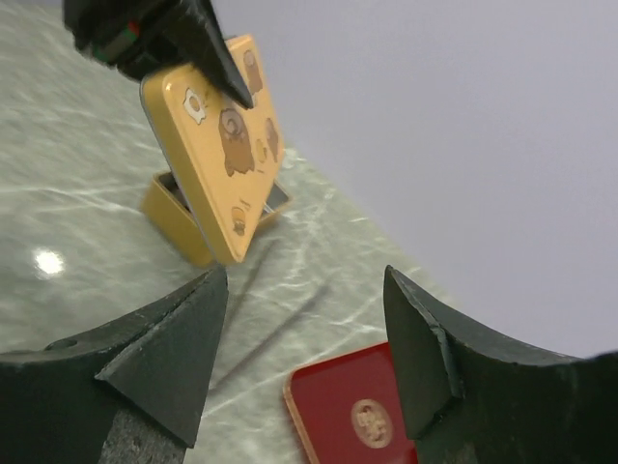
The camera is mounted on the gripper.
Question: Is it the case that the surface at (416,134) lies farther from the camera than the surface at (76,44)?
Answer: yes

Question: Looking at this photo, is the surface at (64,51) farther from the camera than the surface at (243,210)?
Answer: yes

Question: In this picture, how far from the camera is the surface at (445,328) (centimetres)? Just the number.
Answer: 8.6

Question: For this image, determine the depth of the surface at (307,172). (Unit: centimetres) Just the number.
Answer: 78.3

